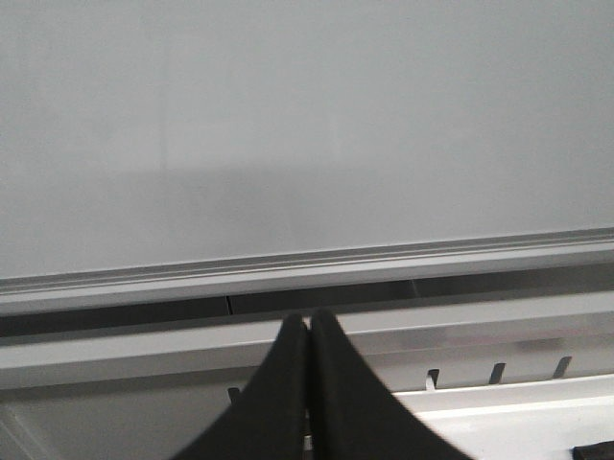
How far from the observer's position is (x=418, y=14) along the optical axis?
0.179 m

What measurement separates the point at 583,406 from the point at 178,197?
10.56 inches

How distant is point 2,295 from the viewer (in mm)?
232

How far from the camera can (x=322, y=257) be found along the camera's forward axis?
23.9 cm

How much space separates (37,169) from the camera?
19.8 cm

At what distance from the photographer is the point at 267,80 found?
0.187 m

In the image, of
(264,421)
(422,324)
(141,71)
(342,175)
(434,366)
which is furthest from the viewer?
(434,366)

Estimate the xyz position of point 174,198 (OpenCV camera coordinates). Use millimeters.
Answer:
(-62, -10, 214)

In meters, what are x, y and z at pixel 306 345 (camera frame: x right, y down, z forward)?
(-0.001, 0.025, 0.094)

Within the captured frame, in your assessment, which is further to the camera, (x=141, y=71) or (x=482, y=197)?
(x=482, y=197)

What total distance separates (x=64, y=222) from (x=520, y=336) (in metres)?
0.238

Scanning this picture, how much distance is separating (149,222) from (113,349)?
8.5 cm

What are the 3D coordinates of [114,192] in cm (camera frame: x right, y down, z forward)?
(-8.7, -1.2, 20.9)

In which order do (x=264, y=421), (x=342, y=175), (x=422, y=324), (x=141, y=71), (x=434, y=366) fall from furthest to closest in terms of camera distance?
1. (x=434, y=366)
2. (x=422, y=324)
3. (x=342, y=175)
4. (x=141, y=71)
5. (x=264, y=421)

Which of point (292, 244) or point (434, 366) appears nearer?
point (292, 244)

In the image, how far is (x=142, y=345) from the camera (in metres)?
0.260

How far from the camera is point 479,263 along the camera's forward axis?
22.4 cm

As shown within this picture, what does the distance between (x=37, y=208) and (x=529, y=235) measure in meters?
0.240

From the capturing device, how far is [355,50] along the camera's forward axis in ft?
0.603

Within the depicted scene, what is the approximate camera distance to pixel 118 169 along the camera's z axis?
0.202 metres

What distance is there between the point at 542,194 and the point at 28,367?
0.946 feet

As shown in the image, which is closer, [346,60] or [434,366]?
[346,60]

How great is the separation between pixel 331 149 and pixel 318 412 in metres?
0.139
